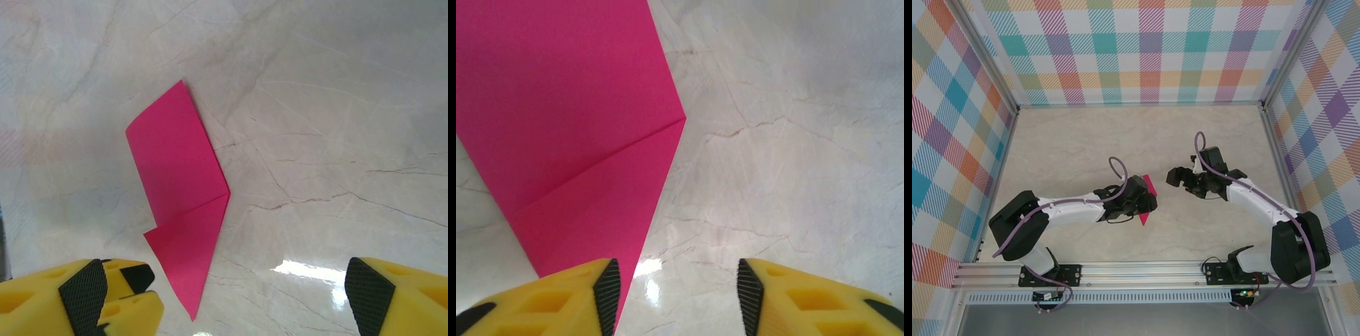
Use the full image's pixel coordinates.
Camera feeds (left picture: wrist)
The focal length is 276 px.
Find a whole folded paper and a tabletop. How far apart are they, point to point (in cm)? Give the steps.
Whole folded paper: pixel (178, 203), depth ≈ 24.2 cm
Tabletop: pixel (315, 105), depth ≈ 16.0 cm
Gap across the image ≈ 11.4 cm
Depth gap = 24.2 - 16.0 = 8.2 cm
Total distance = √(gap across the image² + depth gap²) = √(11.4² + 8.2²) = 14.0 cm
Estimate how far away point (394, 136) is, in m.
0.14
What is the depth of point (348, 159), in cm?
15.3
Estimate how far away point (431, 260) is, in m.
0.14
